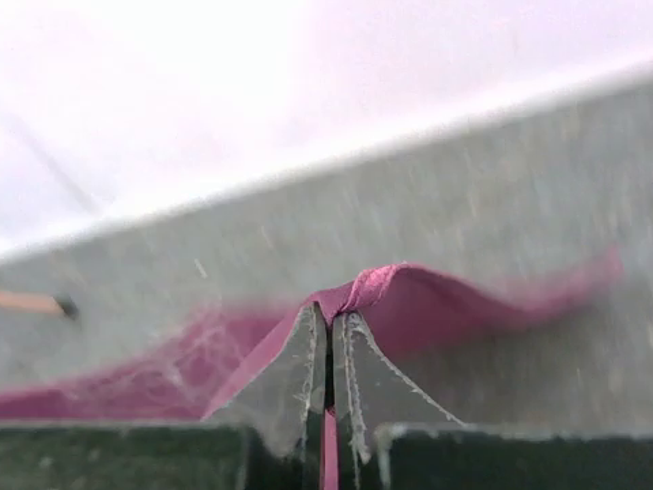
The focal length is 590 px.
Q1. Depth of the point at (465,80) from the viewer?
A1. roughly 770 millimeters

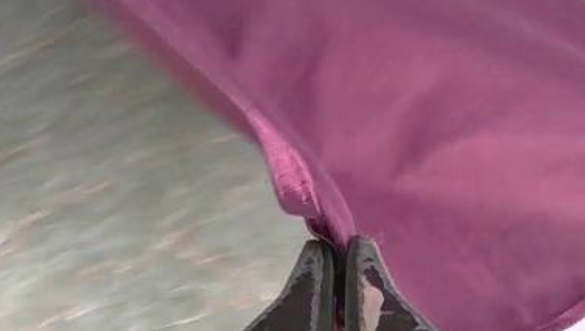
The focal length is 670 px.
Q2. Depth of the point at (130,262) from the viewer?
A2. roughly 433 millimeters

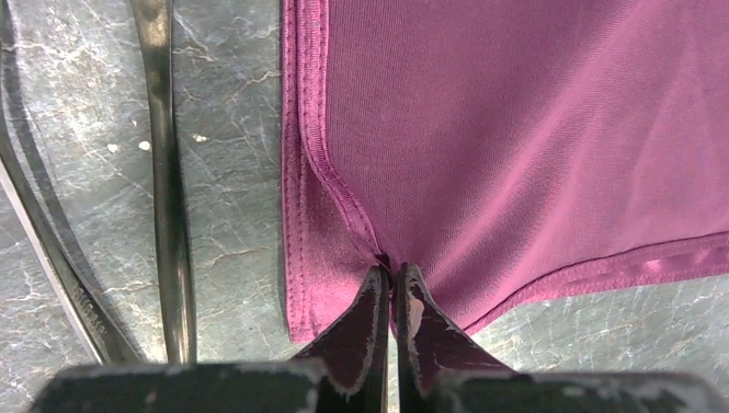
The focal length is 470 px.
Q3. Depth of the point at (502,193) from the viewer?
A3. roughly 170 millimeters

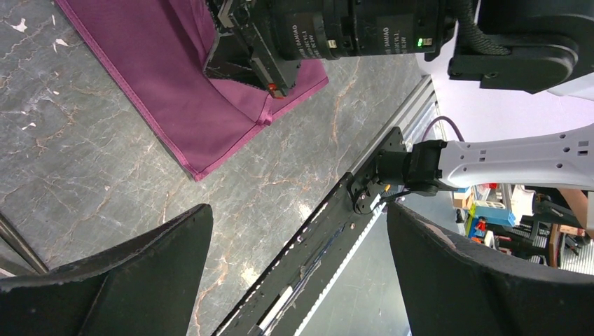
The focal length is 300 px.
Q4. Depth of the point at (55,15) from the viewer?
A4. roughly 247 millimeters

